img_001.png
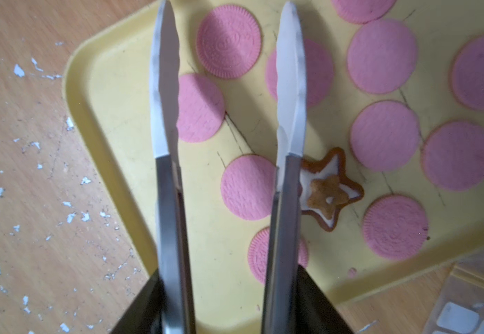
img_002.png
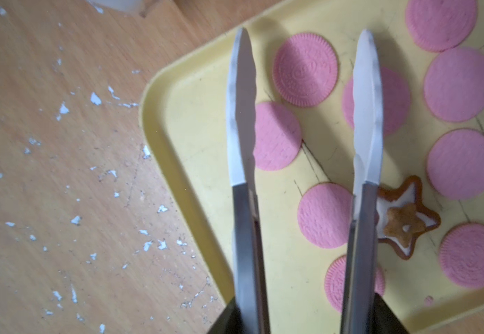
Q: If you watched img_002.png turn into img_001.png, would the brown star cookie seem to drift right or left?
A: left
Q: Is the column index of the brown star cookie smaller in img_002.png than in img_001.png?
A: no
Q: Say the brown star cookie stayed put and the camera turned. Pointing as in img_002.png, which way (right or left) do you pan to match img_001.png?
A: right
